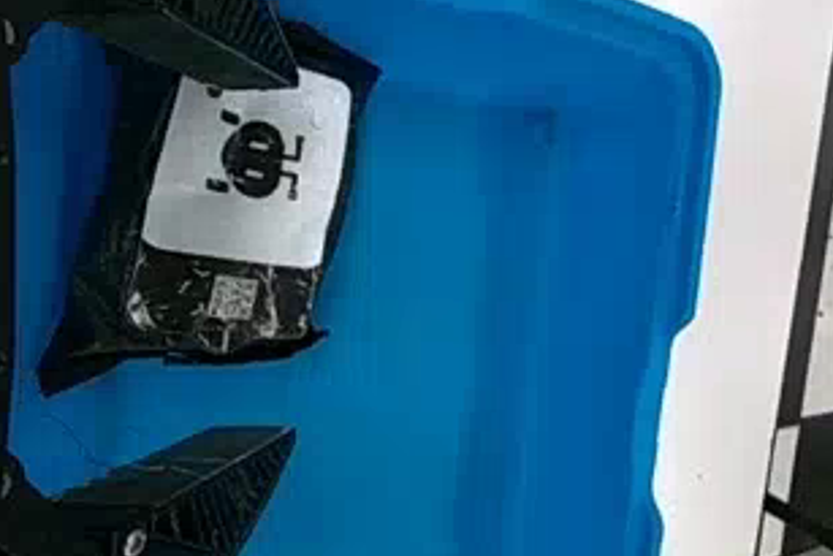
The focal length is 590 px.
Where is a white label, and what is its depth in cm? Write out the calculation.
Pixel: (245, 188)
Opposite edges: (163, 150), (340, 176)
Apparent size = sqrt((340 - 163)^2 + (176 - 150)^2) = 179 px
Real size: about 5.4 cm
Distance = focal length * real size / apparent size = 590 * 5.4 / 179 = 17.8 cm
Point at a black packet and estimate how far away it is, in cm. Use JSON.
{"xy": [188, 307], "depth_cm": 17.9}
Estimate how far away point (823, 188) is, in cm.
162.0
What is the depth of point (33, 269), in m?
0.17
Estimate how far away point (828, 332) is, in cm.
172.3
